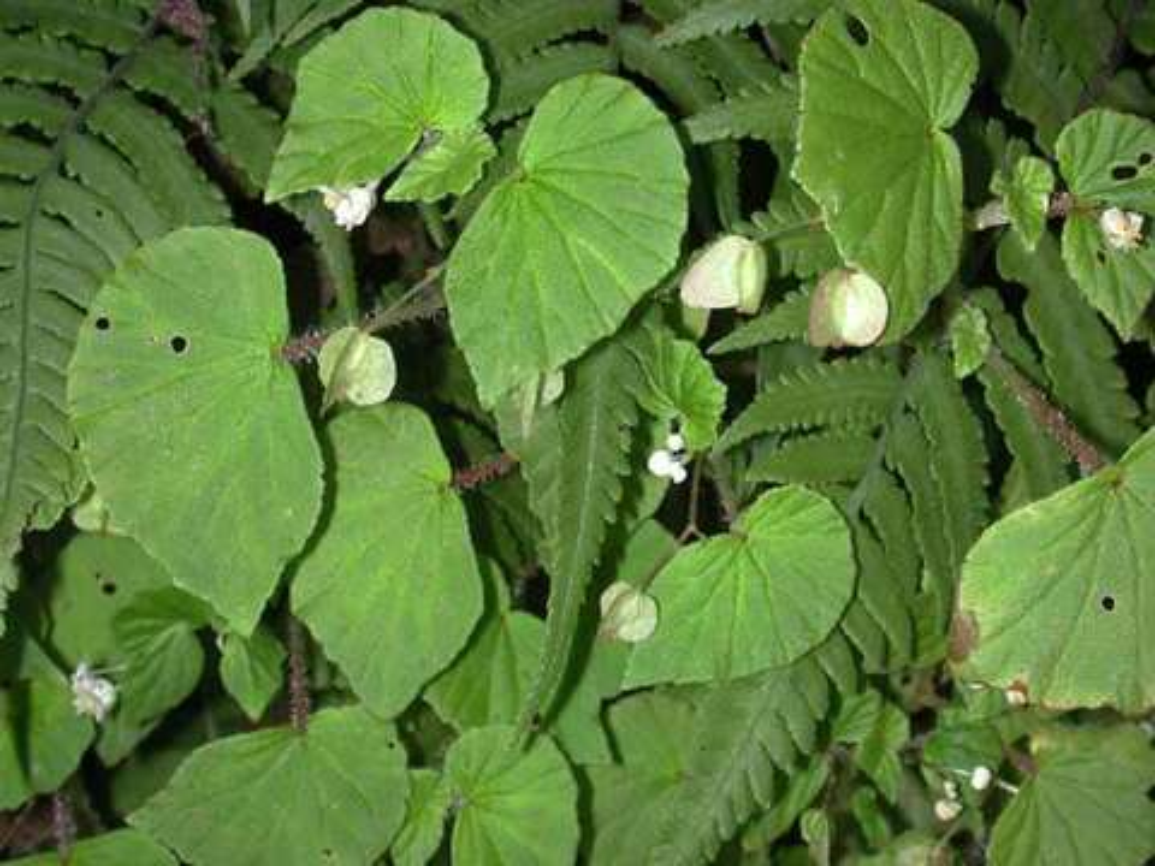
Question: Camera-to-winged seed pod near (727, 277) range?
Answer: About 17.5 inches.

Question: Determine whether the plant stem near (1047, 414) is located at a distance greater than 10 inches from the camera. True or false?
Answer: True.

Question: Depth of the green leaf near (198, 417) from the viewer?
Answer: About 17.6 inches.

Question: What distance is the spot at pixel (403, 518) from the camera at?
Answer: About 18.7 inches.

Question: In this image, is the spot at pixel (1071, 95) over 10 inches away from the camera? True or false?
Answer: True.

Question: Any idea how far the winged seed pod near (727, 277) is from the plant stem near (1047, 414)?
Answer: About 3.1 inches.

